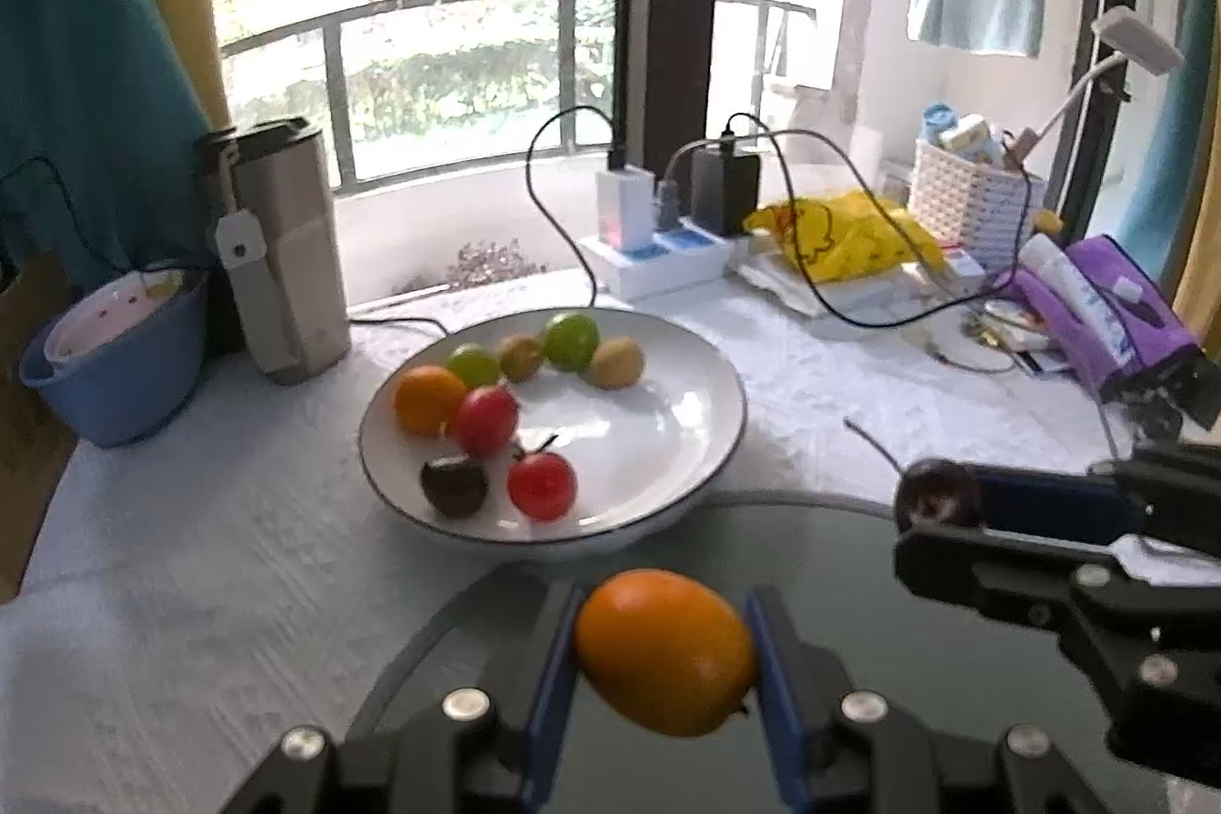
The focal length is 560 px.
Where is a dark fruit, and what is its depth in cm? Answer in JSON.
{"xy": [455, 481], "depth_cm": 20.8}
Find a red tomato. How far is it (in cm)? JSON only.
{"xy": [485, 420], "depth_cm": 23.2}
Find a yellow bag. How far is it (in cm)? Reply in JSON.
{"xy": [848, 239], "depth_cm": 34.1}
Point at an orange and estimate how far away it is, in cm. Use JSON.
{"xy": [662, 646], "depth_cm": 9.5}
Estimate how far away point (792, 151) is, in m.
1.776
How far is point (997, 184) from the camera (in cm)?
35.1
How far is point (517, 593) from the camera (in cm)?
20.2
